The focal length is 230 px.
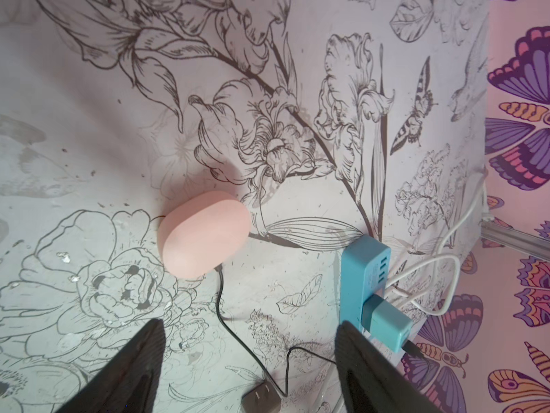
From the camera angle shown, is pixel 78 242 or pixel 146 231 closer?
pixel 78 242

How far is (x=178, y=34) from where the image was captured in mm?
114

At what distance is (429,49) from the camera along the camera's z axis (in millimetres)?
255

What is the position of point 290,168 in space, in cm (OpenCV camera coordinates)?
(1.2, -2.9, 19.2)

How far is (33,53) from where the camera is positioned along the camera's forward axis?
0.085m

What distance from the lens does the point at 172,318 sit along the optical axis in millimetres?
171

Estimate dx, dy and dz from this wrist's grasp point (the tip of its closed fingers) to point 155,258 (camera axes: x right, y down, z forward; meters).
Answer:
(-0.070, -0.017, 0.051)

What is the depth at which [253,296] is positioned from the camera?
0.218 meters

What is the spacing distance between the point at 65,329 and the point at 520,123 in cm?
64.7

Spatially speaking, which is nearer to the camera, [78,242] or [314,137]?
[78,242]

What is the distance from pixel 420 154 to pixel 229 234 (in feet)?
0.952

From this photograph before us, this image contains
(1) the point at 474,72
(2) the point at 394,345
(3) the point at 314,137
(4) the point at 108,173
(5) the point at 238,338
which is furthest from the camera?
(1) the point at 474,72

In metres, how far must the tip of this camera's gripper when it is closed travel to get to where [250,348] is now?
0.172

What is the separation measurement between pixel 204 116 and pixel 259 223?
0.090 metres

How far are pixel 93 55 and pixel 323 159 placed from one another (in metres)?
0.172

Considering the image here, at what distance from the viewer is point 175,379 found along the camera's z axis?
19.3cm

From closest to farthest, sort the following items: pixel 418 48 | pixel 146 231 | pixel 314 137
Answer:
pixel 146 231 < pixel 314 137 < pixel 418 48

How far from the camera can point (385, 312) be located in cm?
28.0

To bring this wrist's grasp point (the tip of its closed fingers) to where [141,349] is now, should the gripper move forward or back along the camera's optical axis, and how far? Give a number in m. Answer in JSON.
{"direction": "back", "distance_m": 0.022}

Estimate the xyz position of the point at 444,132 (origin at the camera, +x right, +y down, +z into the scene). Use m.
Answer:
(0.230, -0.096, 0.343)

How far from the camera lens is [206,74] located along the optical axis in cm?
12.9

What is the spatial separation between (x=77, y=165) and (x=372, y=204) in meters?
0.282

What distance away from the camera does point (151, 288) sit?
0.152 meters

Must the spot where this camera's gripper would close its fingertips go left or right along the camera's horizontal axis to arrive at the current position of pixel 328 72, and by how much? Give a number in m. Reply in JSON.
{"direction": "right", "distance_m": 0.050}

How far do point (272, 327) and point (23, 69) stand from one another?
0.860ft

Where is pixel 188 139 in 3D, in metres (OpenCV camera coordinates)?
(-0.053, -0.038, 0.135)
